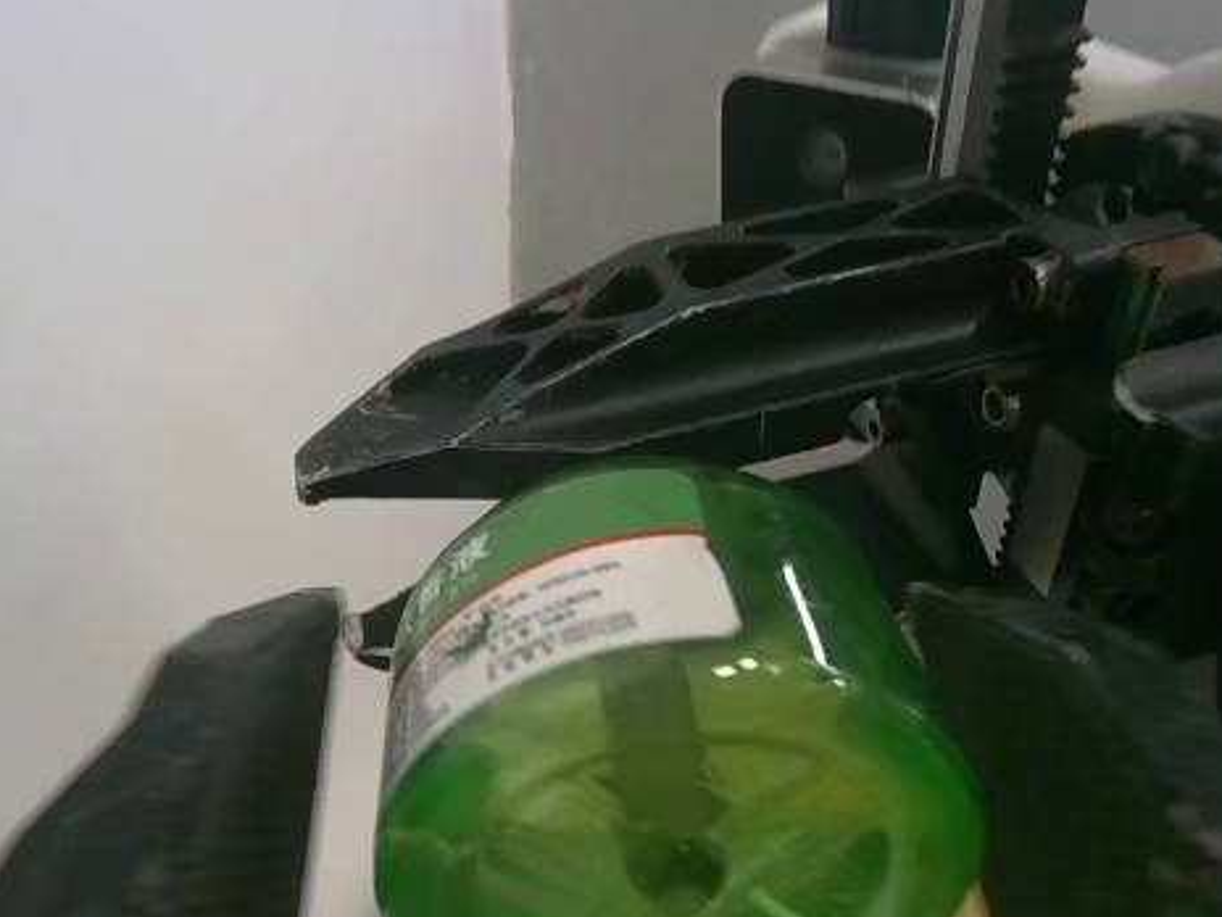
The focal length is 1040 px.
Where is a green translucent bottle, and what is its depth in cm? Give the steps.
Location: (680, 815)
Opposite edges: (377, 892), (908, 647)
Apparent size = √((908 - 377)² + (892 - 647)²) = 585 px
Actual size ≈ 4.7 cm
Distance from the camera = focal length · actual size / apparent size = 1040 · 4.7 / 585 = 8.4 cm
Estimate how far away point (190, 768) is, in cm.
6.6
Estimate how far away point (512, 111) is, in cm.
55.7
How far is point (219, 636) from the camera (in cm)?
8.1
